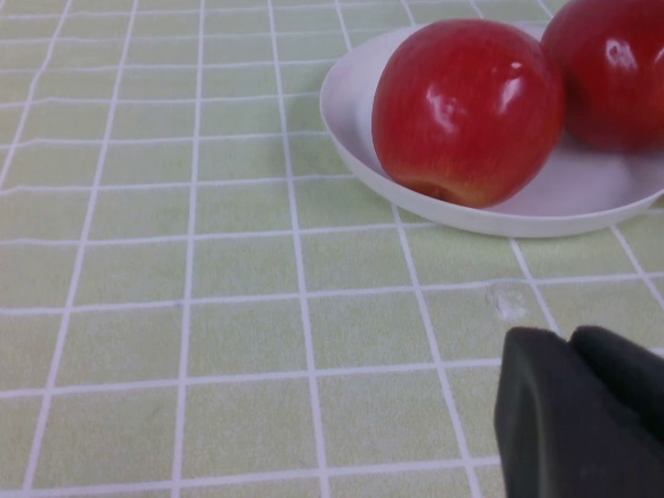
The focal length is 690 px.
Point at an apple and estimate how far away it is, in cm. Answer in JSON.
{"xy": [470, 101], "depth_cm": 27.6}
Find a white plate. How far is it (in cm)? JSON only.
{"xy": [586, 190], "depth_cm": 33.2}
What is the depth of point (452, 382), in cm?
25.5
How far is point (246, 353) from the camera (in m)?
0.27
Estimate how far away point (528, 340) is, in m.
0.11
